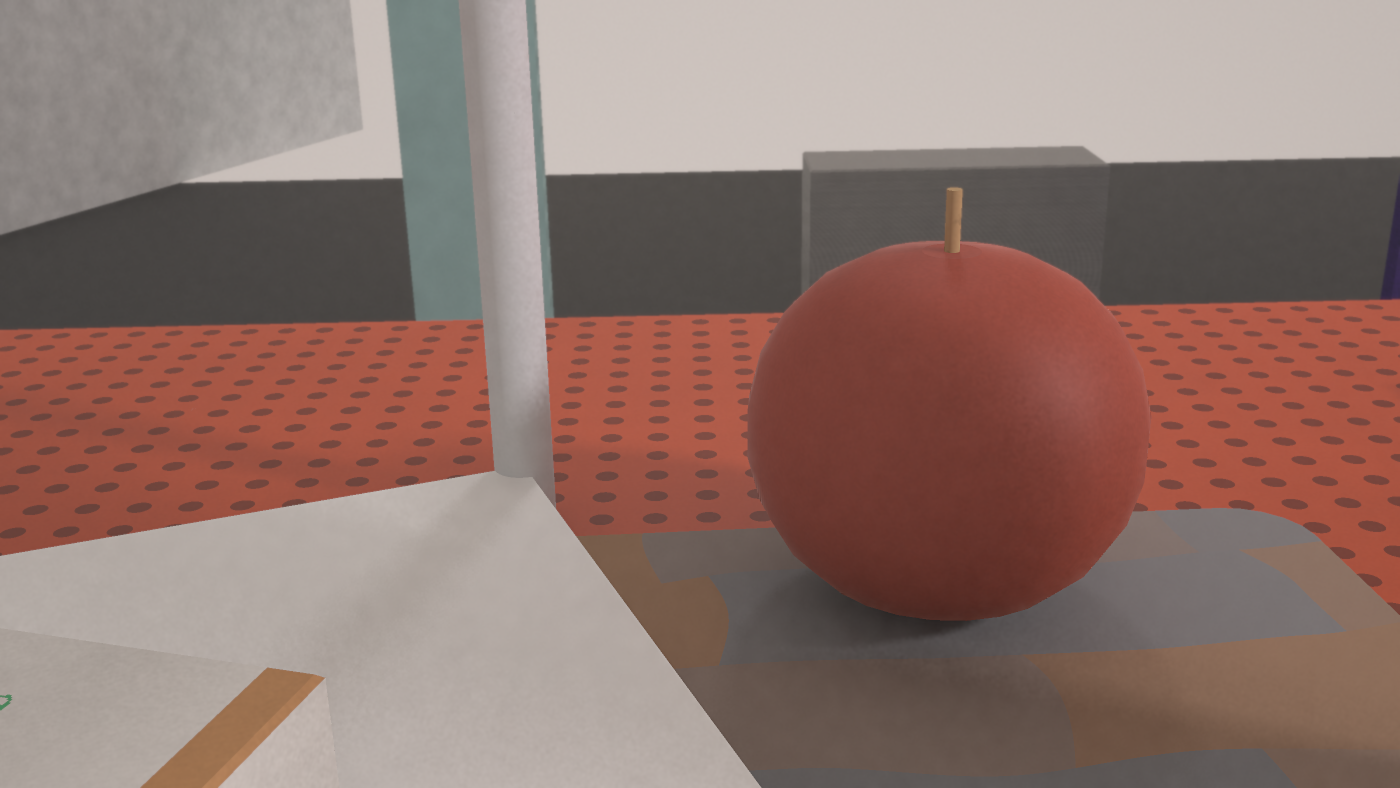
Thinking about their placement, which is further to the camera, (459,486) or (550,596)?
(459,486)

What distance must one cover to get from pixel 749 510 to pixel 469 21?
0.356ft

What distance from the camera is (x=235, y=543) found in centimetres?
25.1

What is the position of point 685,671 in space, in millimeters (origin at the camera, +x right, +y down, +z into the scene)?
(-2, 45, 227)

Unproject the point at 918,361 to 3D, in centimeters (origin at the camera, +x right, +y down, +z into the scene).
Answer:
(3.2, -0.5, 21.0)

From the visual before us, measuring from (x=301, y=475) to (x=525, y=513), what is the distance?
7.0cm

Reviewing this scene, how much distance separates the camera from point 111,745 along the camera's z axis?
147 millimetres

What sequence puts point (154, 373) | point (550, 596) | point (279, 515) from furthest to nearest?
point (154, 373)
point (279, 515)
point (550, 596)

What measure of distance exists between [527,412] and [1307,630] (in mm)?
143

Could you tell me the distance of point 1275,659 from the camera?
0.746 ft

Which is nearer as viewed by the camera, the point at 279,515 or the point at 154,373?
the point at 279,515

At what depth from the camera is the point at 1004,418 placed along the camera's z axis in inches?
8.16

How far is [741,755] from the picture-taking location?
0.206 metres

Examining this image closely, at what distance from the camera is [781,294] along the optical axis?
3.308 meters

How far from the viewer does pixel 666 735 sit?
0.635ft

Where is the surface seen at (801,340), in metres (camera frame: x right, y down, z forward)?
(0.016, -0.008, 0.224)

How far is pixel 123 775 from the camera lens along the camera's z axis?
0.467 ft

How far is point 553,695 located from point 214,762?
0.066 metres

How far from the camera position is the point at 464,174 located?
211.7cm

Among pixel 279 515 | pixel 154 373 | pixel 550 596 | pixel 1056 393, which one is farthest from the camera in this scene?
pixel 154 373

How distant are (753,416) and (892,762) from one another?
6.1 centimetres

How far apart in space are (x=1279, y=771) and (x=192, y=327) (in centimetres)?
31.5
